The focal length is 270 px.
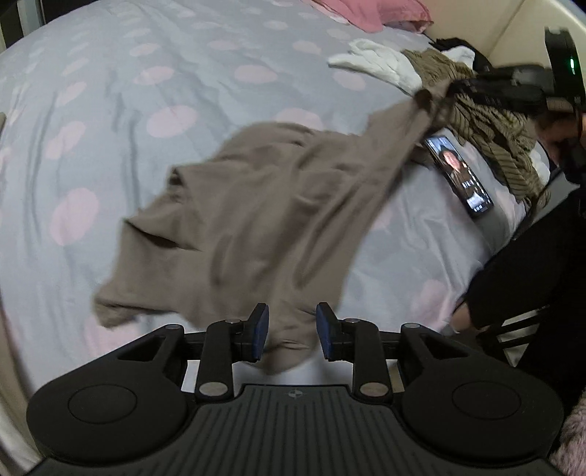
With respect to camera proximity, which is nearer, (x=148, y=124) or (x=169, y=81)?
(x=148, y=124)

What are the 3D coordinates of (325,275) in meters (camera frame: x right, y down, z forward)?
(0.029, 0.034, 0.266)

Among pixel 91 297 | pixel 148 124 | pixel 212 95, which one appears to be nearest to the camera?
pixel 91 297

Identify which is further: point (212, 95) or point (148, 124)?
point (212, 95)

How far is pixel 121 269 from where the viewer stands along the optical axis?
21.8 cm

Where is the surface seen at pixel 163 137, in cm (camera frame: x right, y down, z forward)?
(-17.1, -13.5, 30.5)

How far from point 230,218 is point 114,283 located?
0.429ft

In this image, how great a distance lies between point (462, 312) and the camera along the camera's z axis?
27.0cm

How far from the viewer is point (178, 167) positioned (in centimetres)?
25.5

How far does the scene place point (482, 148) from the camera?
43.7cm

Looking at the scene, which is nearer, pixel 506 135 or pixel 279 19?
pixel 506 135

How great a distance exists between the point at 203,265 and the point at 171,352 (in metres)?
0.164

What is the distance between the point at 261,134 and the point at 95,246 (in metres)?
0.228

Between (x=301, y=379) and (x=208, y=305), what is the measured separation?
10.6 cm

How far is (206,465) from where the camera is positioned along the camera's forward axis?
1.39 inches

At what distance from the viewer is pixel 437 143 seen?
0.405 m

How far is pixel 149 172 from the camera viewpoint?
0.911ft

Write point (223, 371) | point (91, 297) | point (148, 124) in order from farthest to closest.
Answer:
point (148, 124), point (91, 297), point (223, 371)

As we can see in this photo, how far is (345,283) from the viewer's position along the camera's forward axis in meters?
0.272

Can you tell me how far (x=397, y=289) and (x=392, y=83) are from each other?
0.448m

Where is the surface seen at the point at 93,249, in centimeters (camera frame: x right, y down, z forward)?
(-21.2, 0.8, 22.8)

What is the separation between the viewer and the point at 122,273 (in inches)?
8.53

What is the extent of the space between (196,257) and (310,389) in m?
0.201
